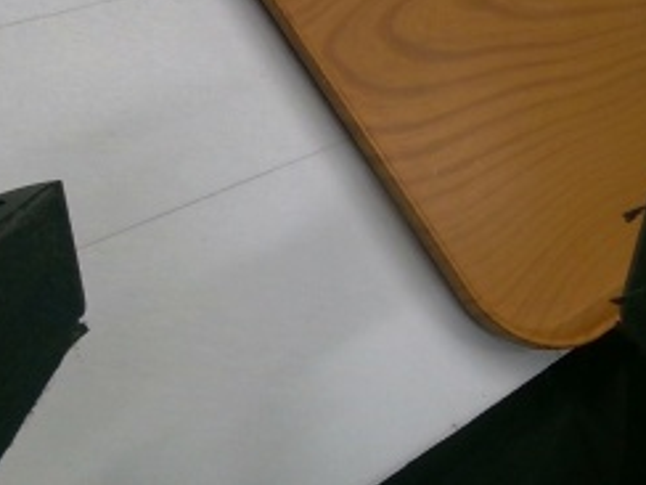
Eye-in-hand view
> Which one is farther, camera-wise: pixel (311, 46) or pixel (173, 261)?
Pixel (311, 46).
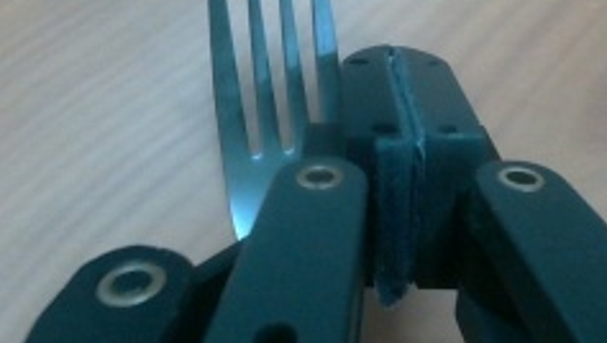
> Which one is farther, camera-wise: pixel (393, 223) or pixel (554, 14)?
Pixel (554, 14).
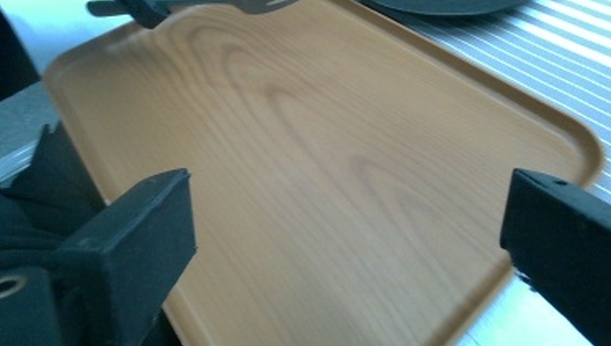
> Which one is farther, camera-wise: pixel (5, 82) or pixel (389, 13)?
Pixel (5, 82).
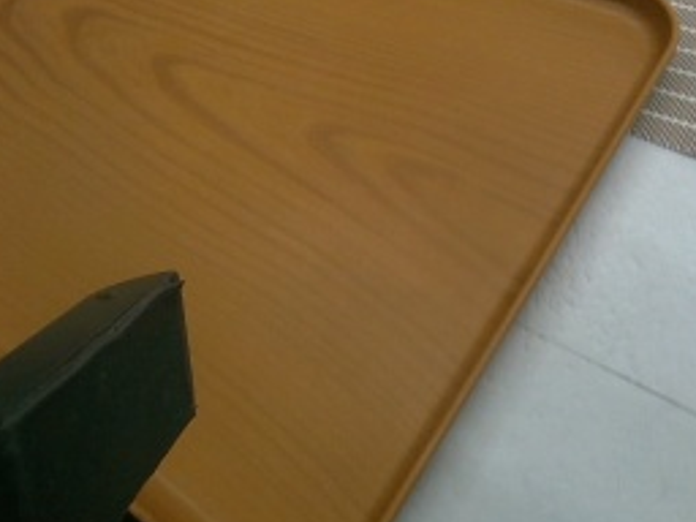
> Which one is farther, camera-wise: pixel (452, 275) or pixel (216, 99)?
Pixel (216, 99).
